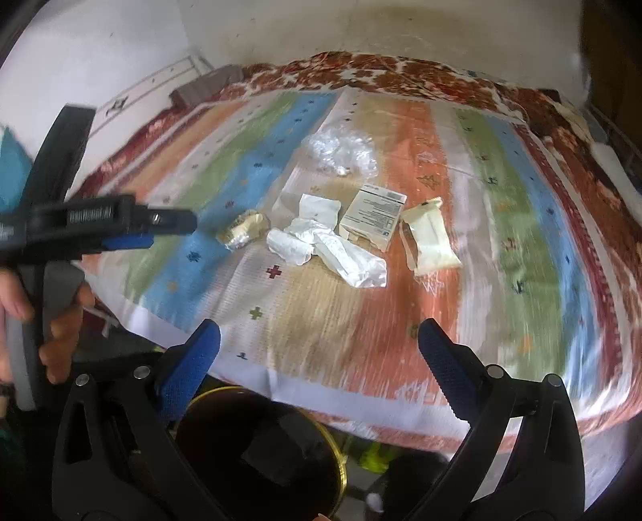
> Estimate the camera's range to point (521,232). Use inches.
approx. 12.1 inches
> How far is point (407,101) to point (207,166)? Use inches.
approx. 24.6 inches
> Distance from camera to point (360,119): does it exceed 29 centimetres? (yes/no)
yes
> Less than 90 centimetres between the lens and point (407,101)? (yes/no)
yes
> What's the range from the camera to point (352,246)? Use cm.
approx. 30.8 centimetres
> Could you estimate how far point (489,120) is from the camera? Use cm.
approx. 55.5 centimetres
